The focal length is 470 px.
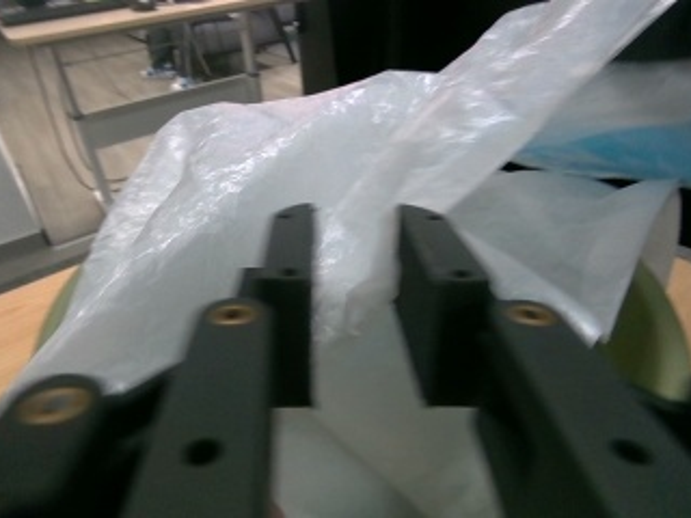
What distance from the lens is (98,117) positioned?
169.5 cm

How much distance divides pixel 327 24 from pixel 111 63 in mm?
2929

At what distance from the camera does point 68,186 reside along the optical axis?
6.738 feet

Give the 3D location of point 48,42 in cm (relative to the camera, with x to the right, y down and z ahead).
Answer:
(-80.2, -58.6, 122.4)

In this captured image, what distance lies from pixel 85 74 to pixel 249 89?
239.6 cm

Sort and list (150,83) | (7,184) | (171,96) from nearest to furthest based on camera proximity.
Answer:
(7,184) < (171,96) < (150,83)

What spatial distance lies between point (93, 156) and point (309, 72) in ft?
3.215

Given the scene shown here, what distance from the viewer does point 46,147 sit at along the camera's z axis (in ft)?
7.980

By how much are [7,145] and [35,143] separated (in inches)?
6.08

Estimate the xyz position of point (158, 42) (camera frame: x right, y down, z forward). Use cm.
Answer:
(-138.8, -161.0, 340.7)

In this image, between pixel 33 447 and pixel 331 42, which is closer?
pixel 33 447

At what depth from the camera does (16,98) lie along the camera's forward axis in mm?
3167

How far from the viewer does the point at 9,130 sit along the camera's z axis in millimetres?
2676

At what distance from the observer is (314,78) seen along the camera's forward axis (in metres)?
2.067

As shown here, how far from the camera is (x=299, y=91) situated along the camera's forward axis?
9.920ft

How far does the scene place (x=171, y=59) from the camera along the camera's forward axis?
11.216 ft

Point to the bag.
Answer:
(227, 184)
